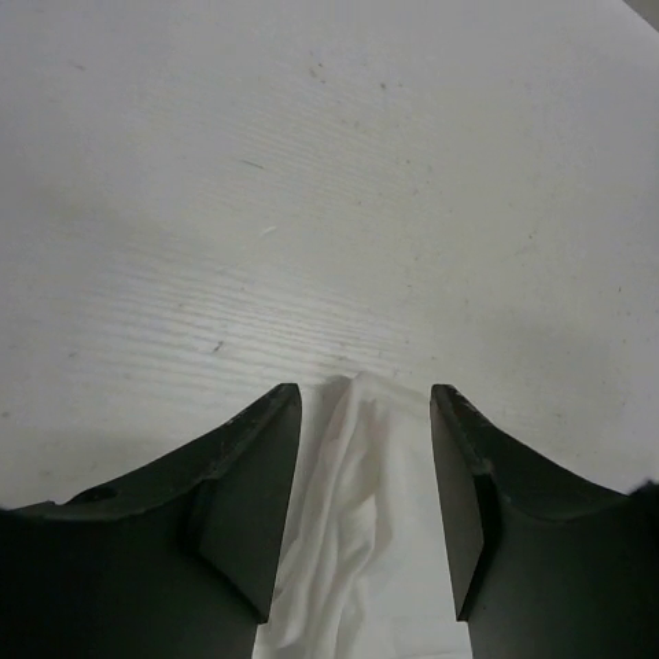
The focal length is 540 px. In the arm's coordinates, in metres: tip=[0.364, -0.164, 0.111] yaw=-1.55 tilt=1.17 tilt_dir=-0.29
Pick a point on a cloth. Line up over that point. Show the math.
Cloth: pixel (364, 582)
Where the gripper would land: (235, 412)
Error right in the image ≈ 0.062 m
Error up in the image ≈ -0.076 m
Image right, in the arm's axes = (cos(yaw), sin(yaw)) = (cos(-1.55), sin(-1.55)) = (0.021, -1.000)
Image up, in the arm's axes = (-sin(yaw), cos(yaw)) = (1.000, 0.021)
Move = error right * image right + error up * image up = 0.062 * (0.021, -1.000) + (-0.076) * (1.000, 0.021) = (-0.075, -0.064) m
Goal = tip + move = (0.364, -0.164) + (-0.075, -0.064) = (0.289, -0.228) m
Length of the move = sqrt((-0.075)^2 + (-0.064)^2) = 0.099 m
Already lined up (within 0.02 m)? 0.099 >= 0.02, so no
